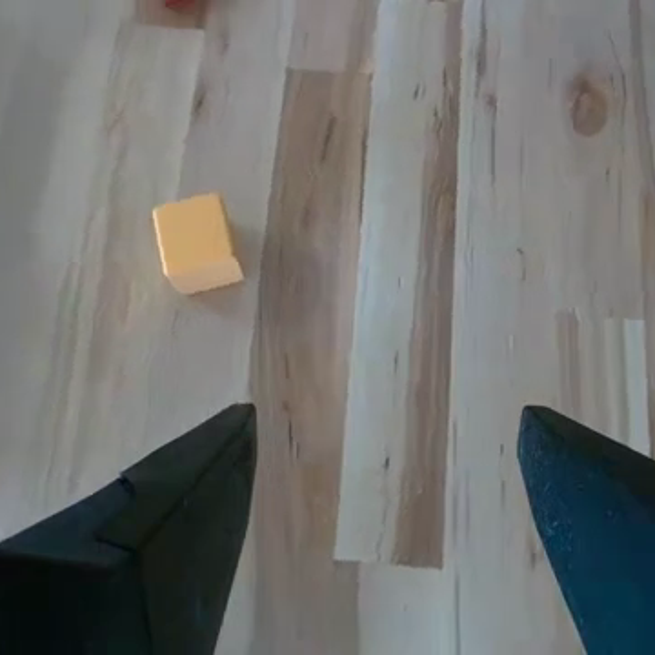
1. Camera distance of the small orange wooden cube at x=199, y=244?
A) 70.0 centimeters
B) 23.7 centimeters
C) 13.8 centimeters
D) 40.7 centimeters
B
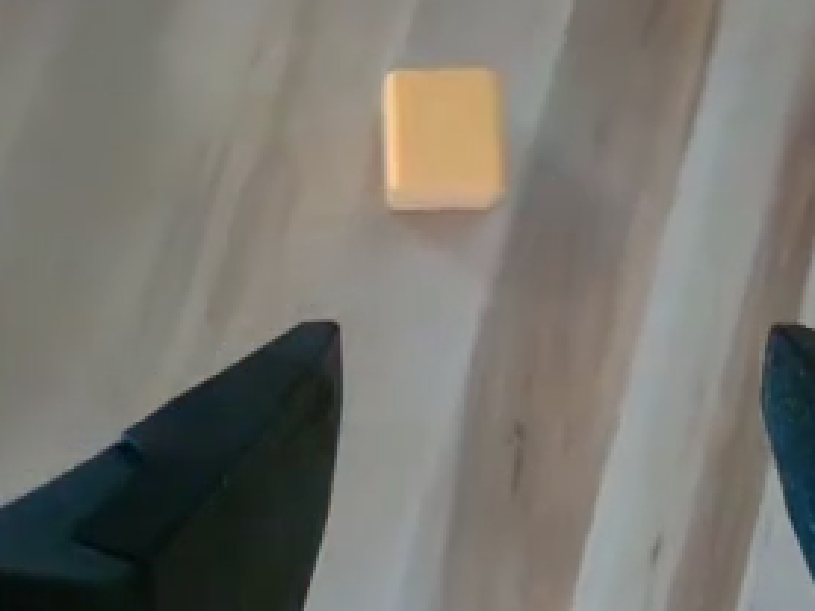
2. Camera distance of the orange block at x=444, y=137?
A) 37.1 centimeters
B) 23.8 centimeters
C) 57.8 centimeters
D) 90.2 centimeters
B
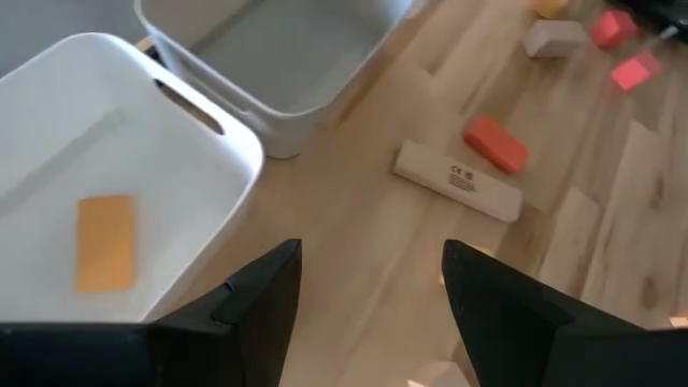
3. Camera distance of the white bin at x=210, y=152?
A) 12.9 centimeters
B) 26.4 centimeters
B
